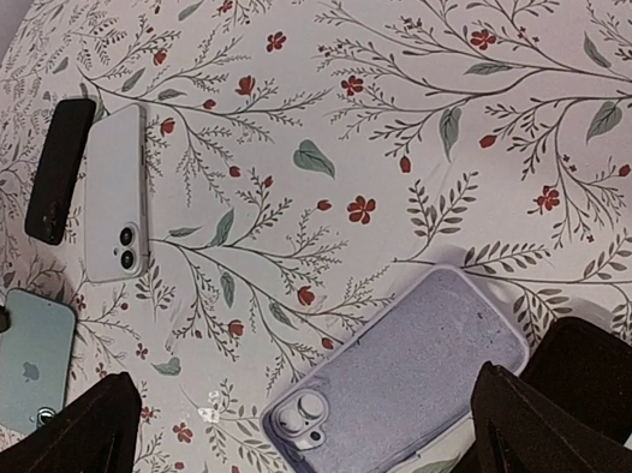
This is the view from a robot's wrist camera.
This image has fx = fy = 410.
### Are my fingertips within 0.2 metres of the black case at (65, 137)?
nope

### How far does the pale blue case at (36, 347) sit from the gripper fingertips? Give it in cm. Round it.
33 centimetres

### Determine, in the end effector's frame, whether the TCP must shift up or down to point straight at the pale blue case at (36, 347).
down

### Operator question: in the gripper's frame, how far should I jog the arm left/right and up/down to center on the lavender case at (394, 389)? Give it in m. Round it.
0.05 metres right, 0.10 metres down

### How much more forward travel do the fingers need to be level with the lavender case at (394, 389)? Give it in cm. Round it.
7 centimetres

